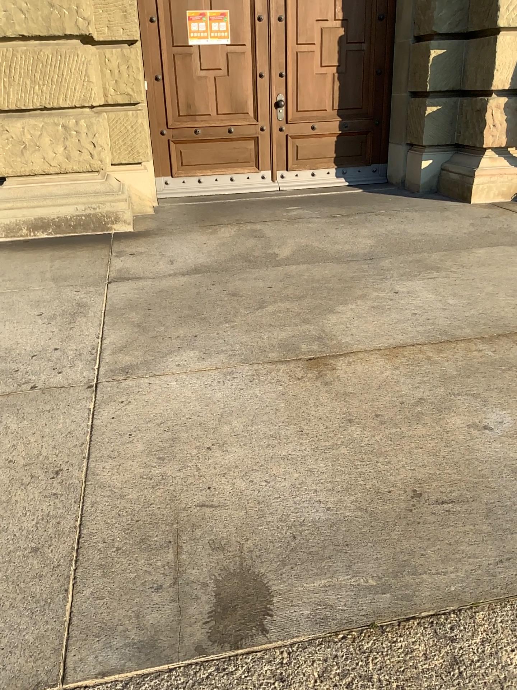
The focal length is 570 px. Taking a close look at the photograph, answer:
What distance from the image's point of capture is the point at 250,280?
3.58 metres

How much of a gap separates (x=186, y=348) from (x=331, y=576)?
150 cm

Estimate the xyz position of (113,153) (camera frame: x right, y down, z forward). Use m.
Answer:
(-1.23, -1.57, 4.88)

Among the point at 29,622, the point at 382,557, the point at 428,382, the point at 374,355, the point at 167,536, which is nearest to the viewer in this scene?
the point at 29,622

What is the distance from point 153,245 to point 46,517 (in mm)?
2970

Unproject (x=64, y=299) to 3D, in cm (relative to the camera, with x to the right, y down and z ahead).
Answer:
(-114, -23, 338)

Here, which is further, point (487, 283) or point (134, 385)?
point (487, 283)

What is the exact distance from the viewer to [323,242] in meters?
4.28

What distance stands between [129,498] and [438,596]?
3.01ft

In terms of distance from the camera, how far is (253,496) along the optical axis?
174cm

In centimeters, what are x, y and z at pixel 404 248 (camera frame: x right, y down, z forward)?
(105, -64, 410)

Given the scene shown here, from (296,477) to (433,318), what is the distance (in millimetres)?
1492

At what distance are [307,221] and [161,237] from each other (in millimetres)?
1244

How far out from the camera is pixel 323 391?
232 cm

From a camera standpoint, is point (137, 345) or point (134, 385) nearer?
point (134, 385)

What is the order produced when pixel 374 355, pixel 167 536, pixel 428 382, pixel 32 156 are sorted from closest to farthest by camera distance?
pixel 167 536
pixel 428 382
pixel 374 355
pixel 32 156

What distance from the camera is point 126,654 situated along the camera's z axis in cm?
125

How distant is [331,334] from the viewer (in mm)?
2818

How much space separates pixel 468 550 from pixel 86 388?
1.60 meters

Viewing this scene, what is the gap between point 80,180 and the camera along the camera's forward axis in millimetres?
4734

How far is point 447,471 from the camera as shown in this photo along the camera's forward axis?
1812mm

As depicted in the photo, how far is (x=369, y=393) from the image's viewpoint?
229 centimetres
